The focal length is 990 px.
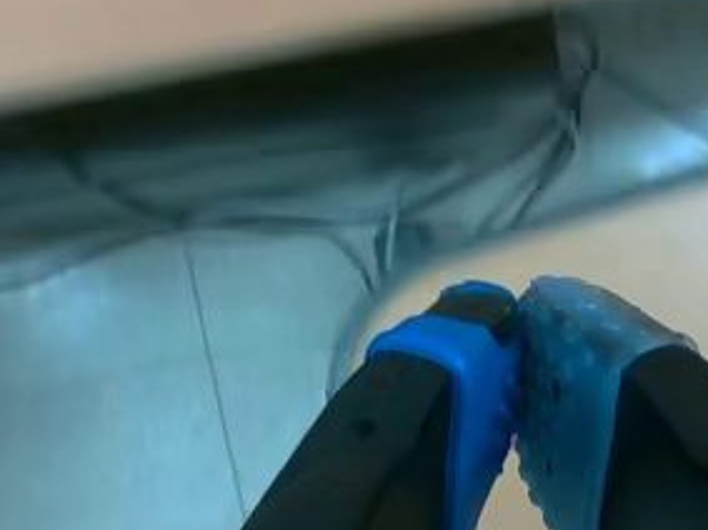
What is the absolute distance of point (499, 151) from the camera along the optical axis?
3.005ft

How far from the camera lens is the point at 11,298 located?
3.566ft

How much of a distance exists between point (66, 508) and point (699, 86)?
2.607ft

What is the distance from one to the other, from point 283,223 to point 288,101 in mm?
566

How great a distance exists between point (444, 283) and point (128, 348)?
2.601 ft

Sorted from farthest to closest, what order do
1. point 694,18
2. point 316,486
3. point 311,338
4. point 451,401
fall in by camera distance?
1. point 311,338
2. point 694,18
3. point 451,401
4. point 316,486

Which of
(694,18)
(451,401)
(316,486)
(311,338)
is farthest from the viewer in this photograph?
(311,338)

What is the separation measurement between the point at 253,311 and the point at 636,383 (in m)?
0.987

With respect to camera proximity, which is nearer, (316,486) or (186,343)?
(316,486)

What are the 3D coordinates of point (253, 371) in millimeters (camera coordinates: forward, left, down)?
(1075, 107, 116)

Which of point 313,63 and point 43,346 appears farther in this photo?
point 43,346

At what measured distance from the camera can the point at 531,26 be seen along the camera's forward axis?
1.664 feet

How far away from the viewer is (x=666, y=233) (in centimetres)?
34.0

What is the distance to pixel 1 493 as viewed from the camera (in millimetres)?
1087

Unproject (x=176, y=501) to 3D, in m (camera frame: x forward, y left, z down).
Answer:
(1.080, 0.192, 0.258)

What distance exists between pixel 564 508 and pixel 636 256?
0.780 ft

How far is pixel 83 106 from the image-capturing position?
506mm

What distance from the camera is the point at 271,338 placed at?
1074 millimetres

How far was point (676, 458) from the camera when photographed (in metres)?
0.089

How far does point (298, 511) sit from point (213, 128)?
45.1cm

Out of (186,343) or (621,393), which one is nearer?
(621,393)

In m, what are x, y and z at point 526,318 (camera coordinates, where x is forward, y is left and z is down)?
(0.127, -0.023, 0.007)

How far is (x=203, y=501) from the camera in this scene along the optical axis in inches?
42.47
